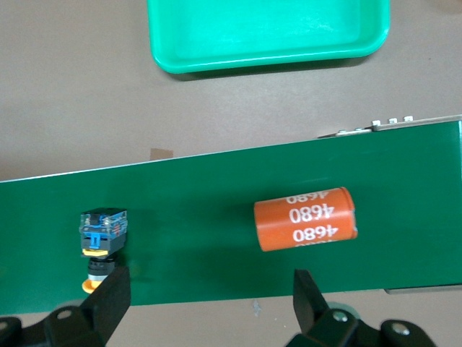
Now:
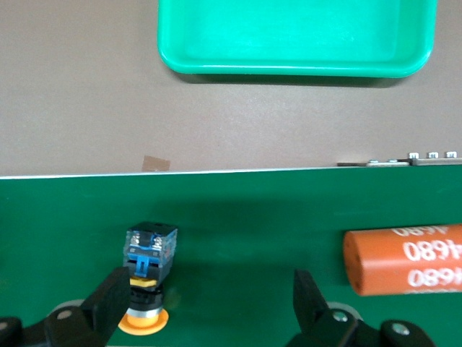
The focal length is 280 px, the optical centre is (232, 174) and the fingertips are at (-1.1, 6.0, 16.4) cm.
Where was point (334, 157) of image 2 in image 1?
[315, 132]
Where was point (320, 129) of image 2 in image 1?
[299, 109]
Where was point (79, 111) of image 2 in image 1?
[90, 116]
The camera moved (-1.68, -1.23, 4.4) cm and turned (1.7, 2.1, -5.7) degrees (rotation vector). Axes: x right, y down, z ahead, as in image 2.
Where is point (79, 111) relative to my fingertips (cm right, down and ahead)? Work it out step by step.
In image 1: (90, 116)
Lens distortion: small
With the camera's turn undone = (90, 116) rotated by (-1.7, -2.1, 5.7) degrees = (84, 109)
Disparity in x = 84 − 79 = 5 px, too small to triangulate
Estimated depth ≈ 30.3 cm
Right of the camera ≈ -16.8 cm
Down from the camera ≈ -6.9 cm
From the fingertips = (right, down, depth) − fingertips = (-16.8, -6.9, 30.3) − (-1.1, 6.0, 16.4) = (-15.7, -12.9, 13.9) cm
Between the fingers? no
